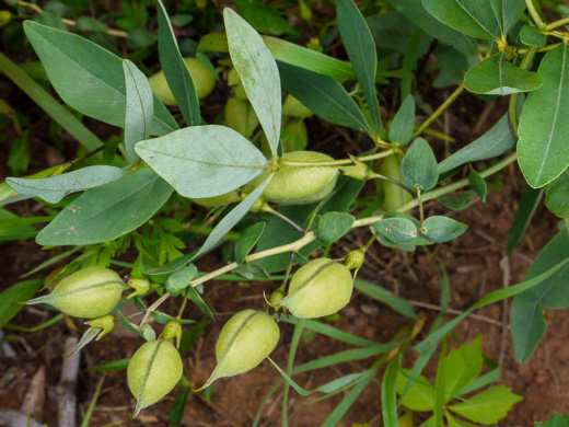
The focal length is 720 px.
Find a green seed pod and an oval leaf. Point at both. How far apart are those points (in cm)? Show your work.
Green seed pod: at (85, 293), depth ≈ 31.4 cm
Oval leaf: at (202, 160), depth ≈ 30.3 cm
Gap across the image ≈ 7.7 cm
Depth gap = 31.4 - 30.3 = 1.1 cm
Distance = sqrt(gap across the image^2 + depth gap^2) = sqrt(7.7^2 + 1.1^2) = 7.8 cm
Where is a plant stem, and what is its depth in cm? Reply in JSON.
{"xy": [353, 226], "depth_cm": 34.7}
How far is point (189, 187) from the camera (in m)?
0.303
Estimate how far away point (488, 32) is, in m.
0.344
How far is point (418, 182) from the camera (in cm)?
34.6
